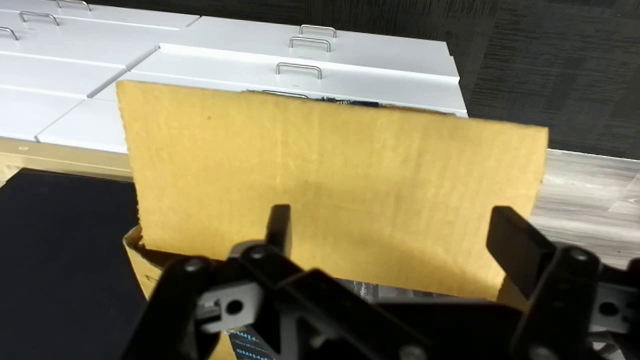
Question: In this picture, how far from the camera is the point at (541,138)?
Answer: I'd say 173mm.

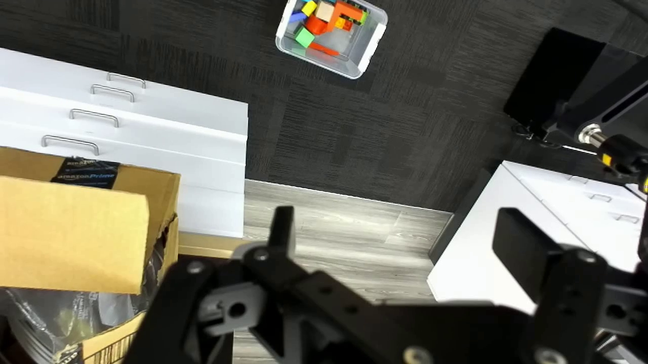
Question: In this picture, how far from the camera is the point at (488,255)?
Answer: I'd say 1702mm.

